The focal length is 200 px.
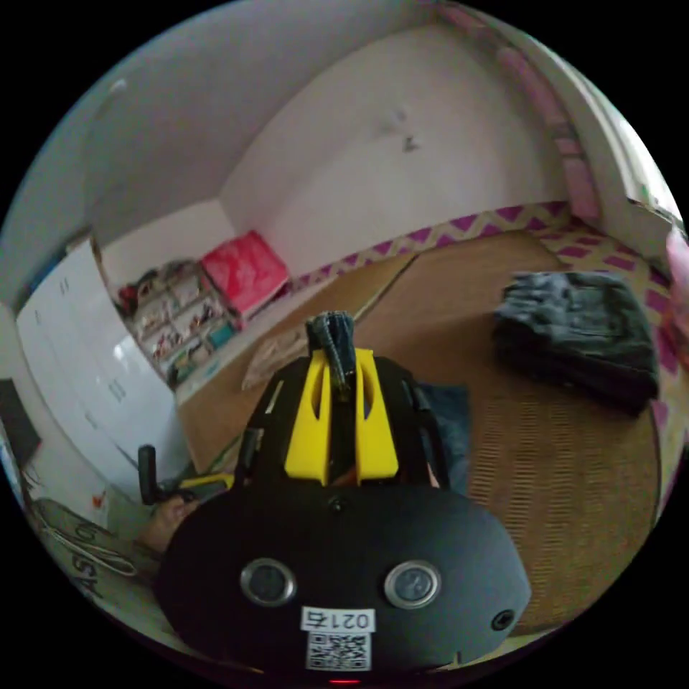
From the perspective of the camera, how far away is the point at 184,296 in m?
2.340

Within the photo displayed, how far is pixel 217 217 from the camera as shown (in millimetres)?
2568

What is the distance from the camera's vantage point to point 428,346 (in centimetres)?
63.5

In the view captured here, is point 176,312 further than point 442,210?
Yes

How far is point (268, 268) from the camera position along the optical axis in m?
2.768

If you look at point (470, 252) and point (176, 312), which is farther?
point (176, 312)

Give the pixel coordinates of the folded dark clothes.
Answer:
(582, 330)

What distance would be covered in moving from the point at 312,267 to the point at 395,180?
1.558 metres

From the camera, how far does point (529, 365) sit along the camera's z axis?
356 millimetres

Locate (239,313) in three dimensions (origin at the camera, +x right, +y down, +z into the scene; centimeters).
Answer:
(-147.4, -51.5, 259.3)

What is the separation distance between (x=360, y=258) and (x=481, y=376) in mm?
2160

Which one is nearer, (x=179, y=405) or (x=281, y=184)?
(x=179, y=405)

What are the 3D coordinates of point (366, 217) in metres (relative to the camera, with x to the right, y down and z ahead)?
(0.217, -1.416, 1.925)

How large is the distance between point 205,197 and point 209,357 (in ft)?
8.542

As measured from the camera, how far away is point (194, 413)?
3.429 feet

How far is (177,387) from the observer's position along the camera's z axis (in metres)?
1.938

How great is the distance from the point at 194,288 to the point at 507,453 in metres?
3.465

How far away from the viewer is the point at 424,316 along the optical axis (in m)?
0.791
